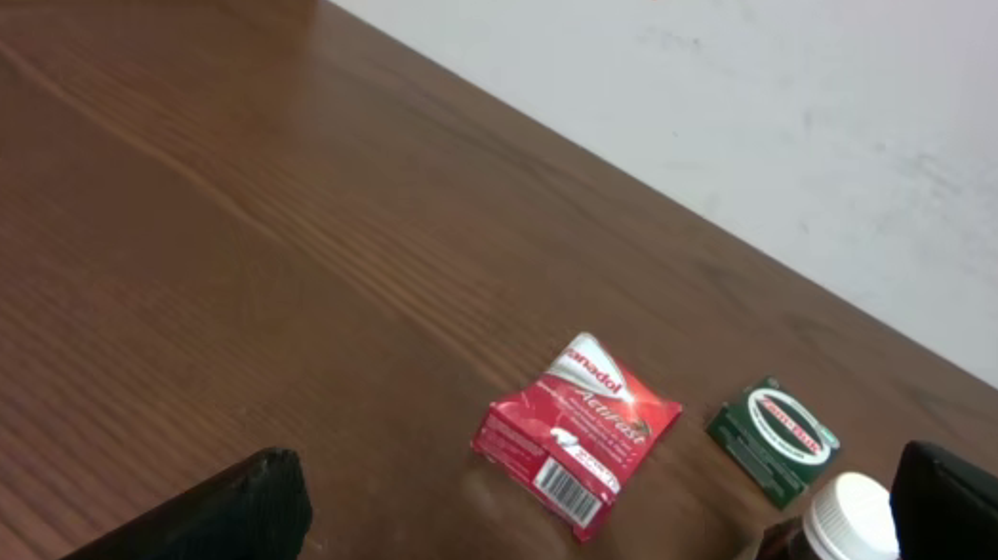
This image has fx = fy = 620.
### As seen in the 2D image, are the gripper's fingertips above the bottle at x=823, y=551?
Yes

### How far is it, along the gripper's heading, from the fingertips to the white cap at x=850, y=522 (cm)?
About 7.3 cm

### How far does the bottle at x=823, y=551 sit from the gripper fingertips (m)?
About 0.151 m

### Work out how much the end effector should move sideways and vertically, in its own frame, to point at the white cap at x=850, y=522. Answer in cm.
8.8 cm right and 9.5 cm down

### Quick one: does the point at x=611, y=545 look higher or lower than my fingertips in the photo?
Lower

